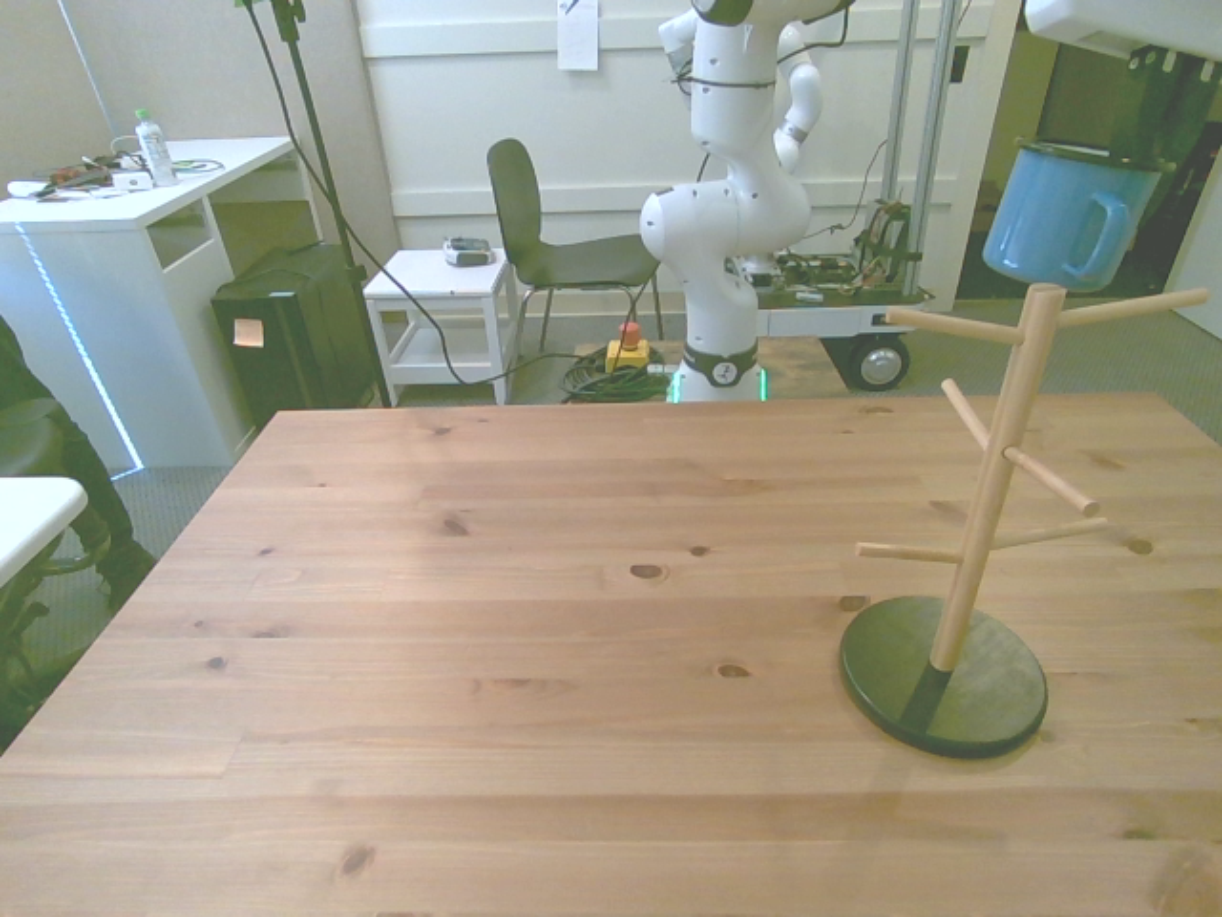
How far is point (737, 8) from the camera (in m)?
0.818
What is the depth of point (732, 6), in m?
0.814
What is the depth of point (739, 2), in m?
0.811
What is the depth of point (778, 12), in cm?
84.2
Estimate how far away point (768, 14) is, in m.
0.841
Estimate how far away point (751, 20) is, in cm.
84.9
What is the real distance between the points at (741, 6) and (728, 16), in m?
0.018
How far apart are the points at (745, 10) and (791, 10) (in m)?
0.061
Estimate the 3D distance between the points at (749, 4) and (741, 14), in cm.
1.3
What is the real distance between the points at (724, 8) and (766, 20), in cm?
6.6
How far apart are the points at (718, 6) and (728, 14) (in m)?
0.014
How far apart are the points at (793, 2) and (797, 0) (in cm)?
0.4
